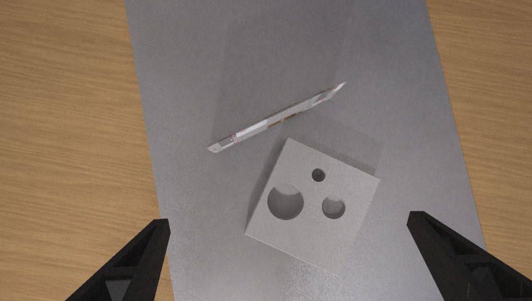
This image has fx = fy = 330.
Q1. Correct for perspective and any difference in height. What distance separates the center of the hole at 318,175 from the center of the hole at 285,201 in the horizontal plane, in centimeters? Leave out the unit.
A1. 4

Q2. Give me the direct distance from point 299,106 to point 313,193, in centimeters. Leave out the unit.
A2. 8

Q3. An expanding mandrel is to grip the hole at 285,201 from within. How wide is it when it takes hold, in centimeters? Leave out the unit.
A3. 3

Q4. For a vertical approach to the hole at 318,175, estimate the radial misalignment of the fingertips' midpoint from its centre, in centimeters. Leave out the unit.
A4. 5

